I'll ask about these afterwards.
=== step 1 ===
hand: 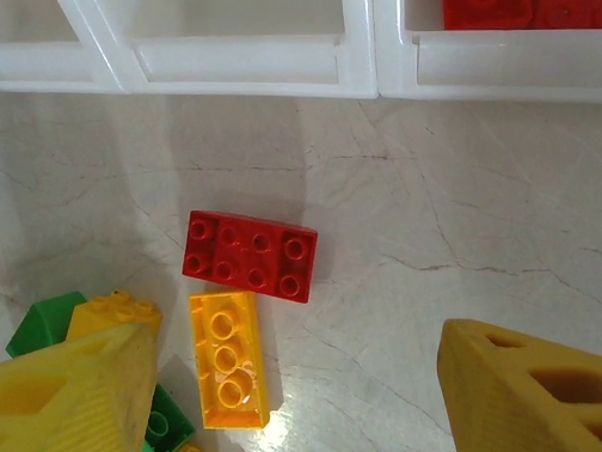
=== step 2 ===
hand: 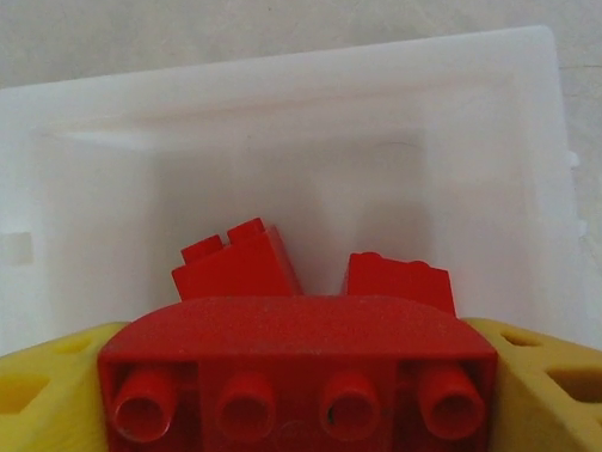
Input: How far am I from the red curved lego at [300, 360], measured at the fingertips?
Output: 0.029 meters
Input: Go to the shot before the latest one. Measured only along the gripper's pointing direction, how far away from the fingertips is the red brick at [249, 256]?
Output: 0.107 meters
